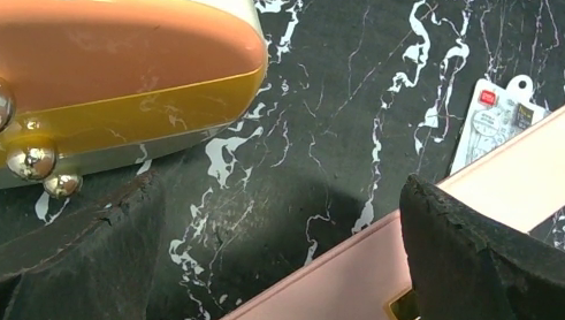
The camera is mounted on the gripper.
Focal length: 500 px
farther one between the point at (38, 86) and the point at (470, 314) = point at (38, 86)
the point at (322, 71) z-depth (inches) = 16.6
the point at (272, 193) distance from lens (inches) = 15.5
